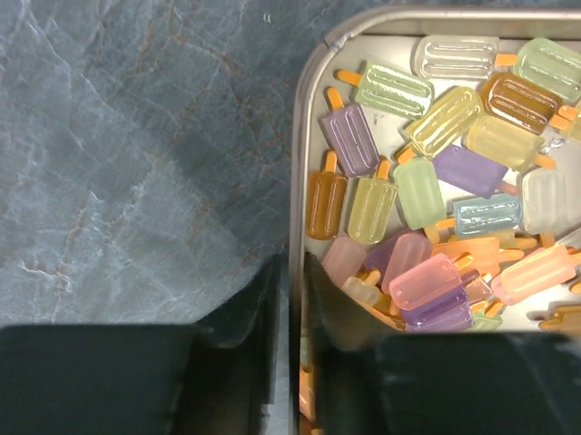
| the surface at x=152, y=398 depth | 37 mm |
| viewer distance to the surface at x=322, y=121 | 128 mm |
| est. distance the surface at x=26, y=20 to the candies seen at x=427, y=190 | 155 mm |
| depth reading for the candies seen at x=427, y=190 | 139 mm |
